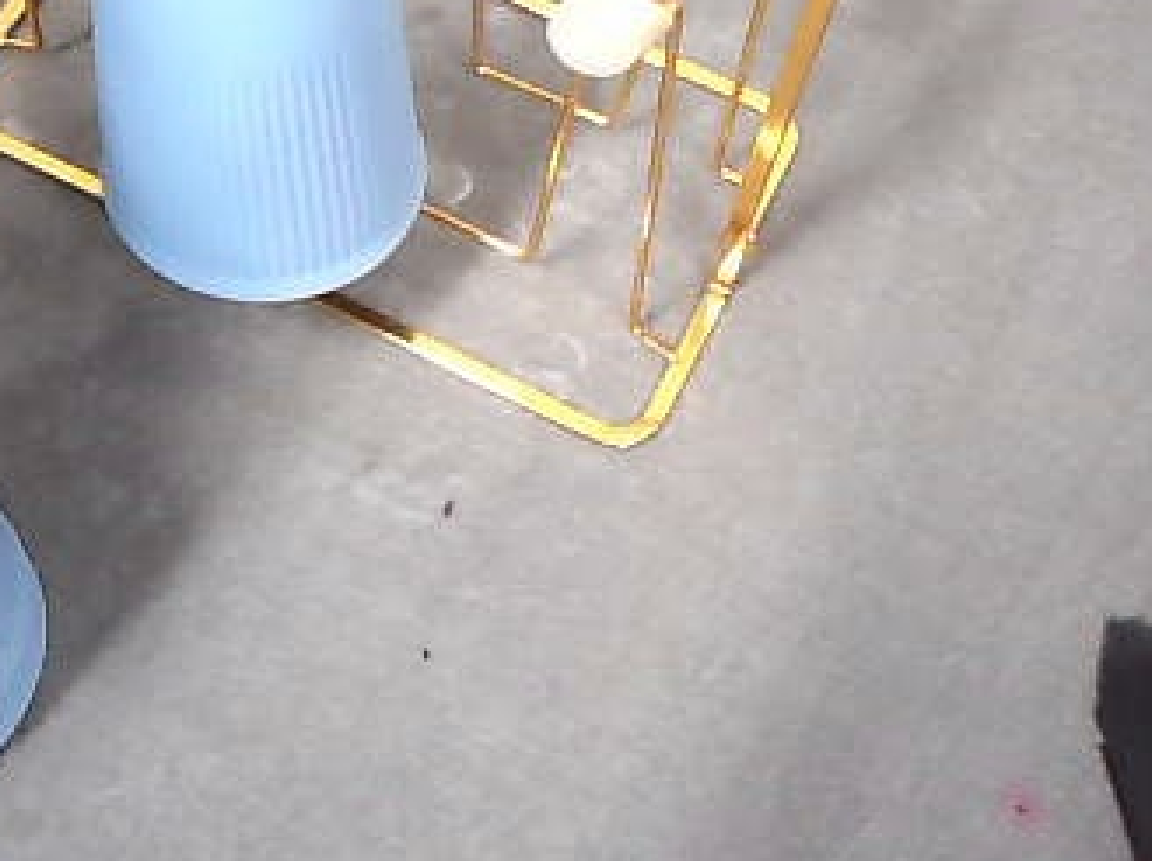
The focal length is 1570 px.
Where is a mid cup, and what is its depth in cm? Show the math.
Pixel: (239, 43)
Opposite edges: (92, 45), (401, 11)
Size in the image = √((401 - 92)² + (45 - 11)²) = 311 px
True size ≈ 6.8 cm
Depth = focal length × true size / size in the image = 1570 × 6.8 / 311 = 34.3 cm
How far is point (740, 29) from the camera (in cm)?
50.5
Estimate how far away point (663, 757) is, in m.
0.38
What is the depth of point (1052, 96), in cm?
50.0
